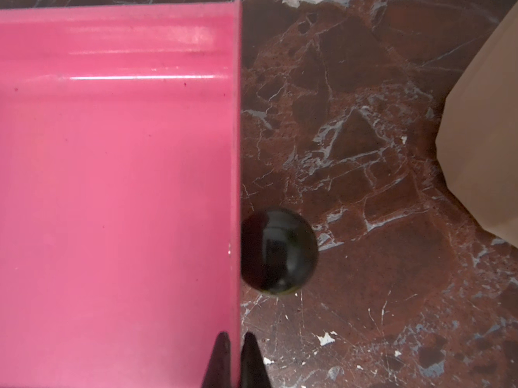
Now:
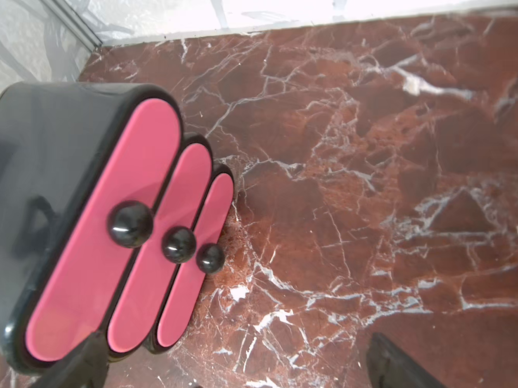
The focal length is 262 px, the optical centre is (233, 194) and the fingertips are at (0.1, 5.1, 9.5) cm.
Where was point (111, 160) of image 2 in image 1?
out of view
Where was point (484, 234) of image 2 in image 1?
[376, 151]
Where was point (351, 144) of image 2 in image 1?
[239, 78]
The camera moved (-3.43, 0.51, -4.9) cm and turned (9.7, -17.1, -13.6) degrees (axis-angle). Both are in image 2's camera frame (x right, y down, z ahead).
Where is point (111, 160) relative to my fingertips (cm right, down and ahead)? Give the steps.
In image 1: out of view, so can't triangulate
Estimated depth ≈ 17.3 cm
Right of the camera ≈ -8.0 cm
Down from the camera ≈ -2.1 cm
From the fingertips = (right, down, depth) − fingertips = (-8.0, -2.1, 17.3) − (0.1, 5.1, 9.5) = (-8.1, -7.2, 7.8) cm
If I closed now, would that point be between the fingertips? no
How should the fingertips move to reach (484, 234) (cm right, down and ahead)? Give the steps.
In image 1: (376, 151)
Lens distortion: small
With the camera's turn undone = (376, 151) rotated by (-9.7, 17.1, 13.6) degrees = (503, 245)
Parallax in x = 503 − 484 = 19 px
Pixels from centre = 503 − 233 = 270 px
Depth = (focal length × move right − pixels from centre × move ahead) ÷ parallax = (262 × (-3.43) − 270 × (-4.9)) ÷ 19 = (-898.66 − (-1323)) ÷ 19 = 424.34 ÷ 19 = 22.3 cm
Right of the camera ≈ 21.5 cm
Down from the camera ≈ 3.1 cm
From the fingertips = (right, down, depth) − fingertips = (21.5, 3.1, 22.3) − (0.1, 5.1, 9.5) = (21.4, -2.0, 12.8) cm
If I closed now, would that point be between the fingertips? no
